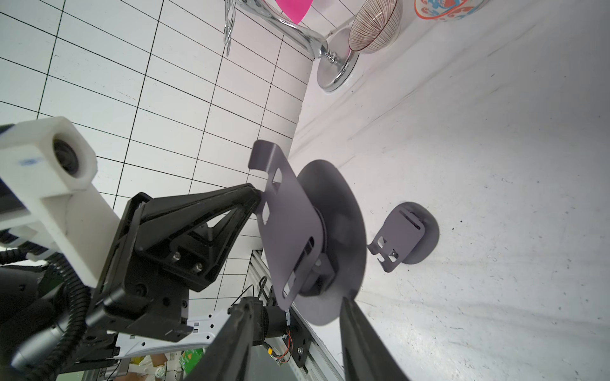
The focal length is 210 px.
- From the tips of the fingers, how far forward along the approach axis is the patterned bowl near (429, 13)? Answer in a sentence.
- Along the tool axis, the patterned bowl near (429, 13) sits beyond the tool tip by 0.353 m.
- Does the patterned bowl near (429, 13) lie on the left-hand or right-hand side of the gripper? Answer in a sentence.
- For alignment with the patterned bowl near (429, 13), the direction of travel is right.
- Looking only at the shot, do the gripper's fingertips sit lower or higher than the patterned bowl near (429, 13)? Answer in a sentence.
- The gripper's fingertips are lower in the shot.
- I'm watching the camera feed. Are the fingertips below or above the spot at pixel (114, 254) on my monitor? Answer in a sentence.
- In the 2D image, the fingertips are below the spot at pixel (114, 254).
